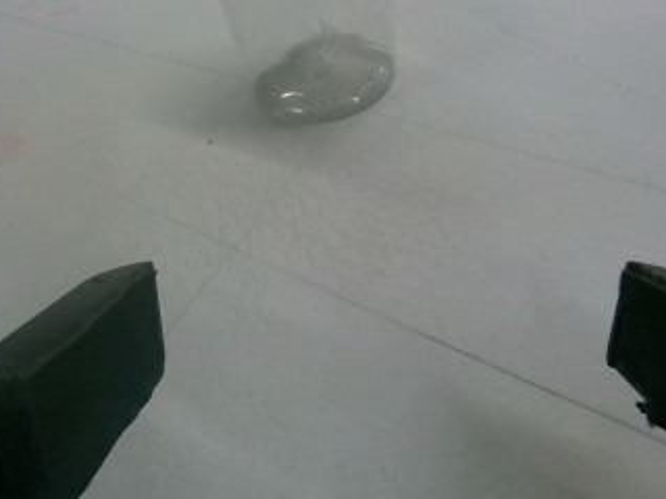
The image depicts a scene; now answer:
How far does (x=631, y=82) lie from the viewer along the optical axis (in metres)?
0.206

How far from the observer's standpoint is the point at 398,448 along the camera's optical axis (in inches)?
5.25

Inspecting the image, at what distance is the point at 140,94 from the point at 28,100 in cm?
7.0

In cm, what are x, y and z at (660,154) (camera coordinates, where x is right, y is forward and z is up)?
(13.3, 17.9, 3.9)

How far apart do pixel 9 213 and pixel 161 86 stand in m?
0.102

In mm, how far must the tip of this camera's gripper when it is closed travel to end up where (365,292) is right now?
52

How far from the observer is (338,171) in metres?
0.199

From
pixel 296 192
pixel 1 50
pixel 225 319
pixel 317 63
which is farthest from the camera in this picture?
pixel 1 50

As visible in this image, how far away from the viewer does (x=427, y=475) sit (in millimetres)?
128

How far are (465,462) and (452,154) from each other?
12.3 centimetres

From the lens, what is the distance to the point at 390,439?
13.5 centimetres

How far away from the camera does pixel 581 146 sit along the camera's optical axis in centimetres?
18.8

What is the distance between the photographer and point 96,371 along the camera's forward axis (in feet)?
0.223

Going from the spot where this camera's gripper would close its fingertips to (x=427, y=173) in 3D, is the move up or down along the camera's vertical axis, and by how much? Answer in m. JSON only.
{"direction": "up", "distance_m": 0.039}

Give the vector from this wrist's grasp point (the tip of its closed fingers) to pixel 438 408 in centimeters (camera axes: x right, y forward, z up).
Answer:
(2.1, 2.6, -4.2)

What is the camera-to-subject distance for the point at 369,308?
16.0cm

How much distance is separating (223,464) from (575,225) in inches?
5.81

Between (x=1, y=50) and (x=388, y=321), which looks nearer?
(x=388, y=321)

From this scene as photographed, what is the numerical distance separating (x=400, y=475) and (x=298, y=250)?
0.287 ft

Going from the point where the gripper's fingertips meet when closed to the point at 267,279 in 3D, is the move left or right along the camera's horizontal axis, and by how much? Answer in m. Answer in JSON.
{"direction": "left", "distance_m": 0.036}

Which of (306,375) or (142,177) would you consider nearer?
(306,375)

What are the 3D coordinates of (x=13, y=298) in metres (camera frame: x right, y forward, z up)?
(-0.129, 0.184, -0.020)

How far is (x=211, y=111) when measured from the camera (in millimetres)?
236

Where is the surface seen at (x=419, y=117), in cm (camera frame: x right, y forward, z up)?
(4.1, 21.2, 6.2)

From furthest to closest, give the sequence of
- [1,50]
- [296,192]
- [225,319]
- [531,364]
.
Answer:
[1,50]
[296,192]
[225,319]
[531,364]

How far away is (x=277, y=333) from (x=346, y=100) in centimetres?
12.5

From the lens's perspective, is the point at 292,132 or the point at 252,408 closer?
the point at 252,408
